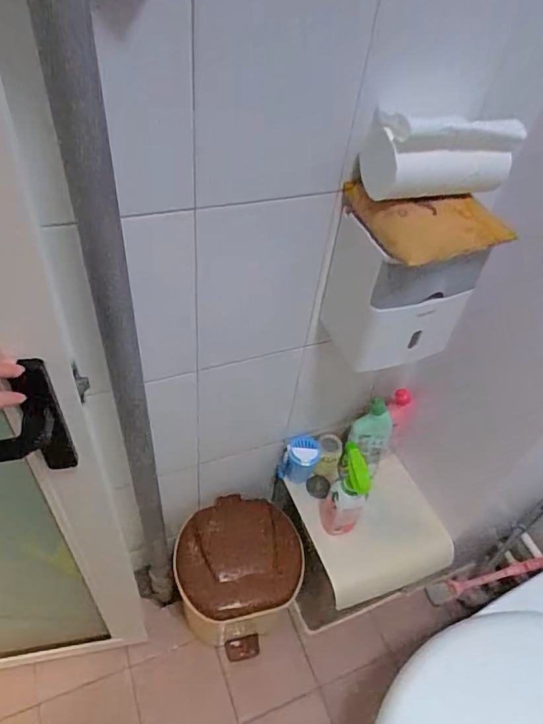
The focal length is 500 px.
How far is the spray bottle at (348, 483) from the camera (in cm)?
102.9
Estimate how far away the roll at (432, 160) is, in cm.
63.8
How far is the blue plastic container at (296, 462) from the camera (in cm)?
114.7
